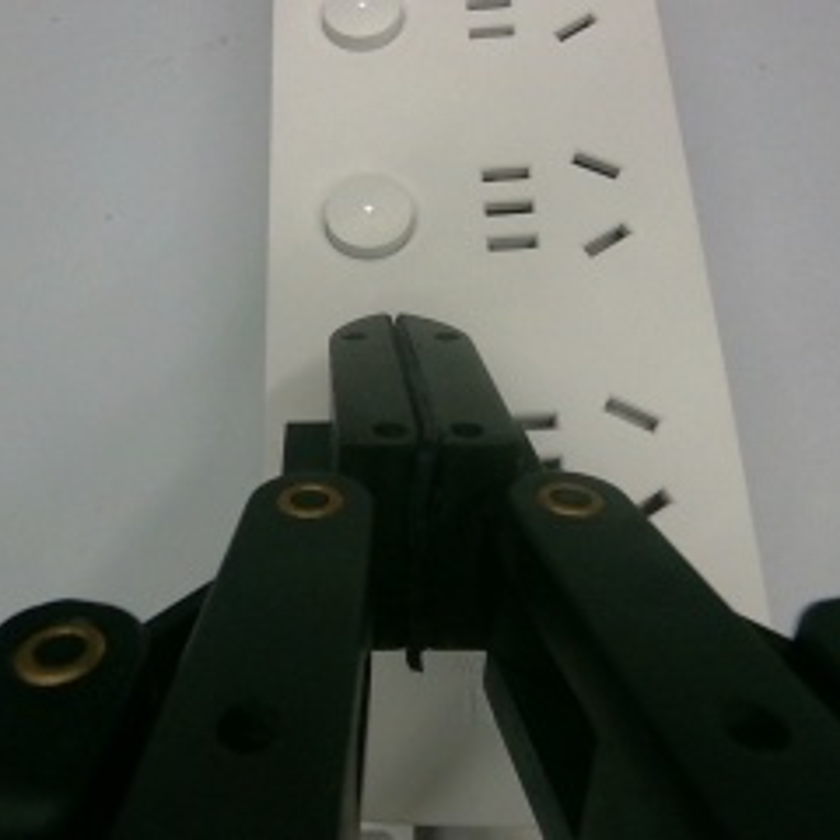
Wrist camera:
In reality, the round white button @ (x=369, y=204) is 1.5 centimeters wide.
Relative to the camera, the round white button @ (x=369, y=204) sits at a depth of 12.7 centimeters.
